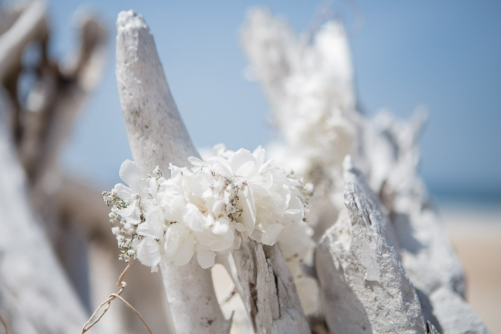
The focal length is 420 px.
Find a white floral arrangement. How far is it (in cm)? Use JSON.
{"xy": [203, 207], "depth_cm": 29.5}
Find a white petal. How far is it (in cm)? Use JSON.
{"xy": [179, 244], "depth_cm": 28.7}
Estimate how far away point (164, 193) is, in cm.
28.9
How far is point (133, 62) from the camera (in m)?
0.338
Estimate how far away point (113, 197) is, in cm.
29.4
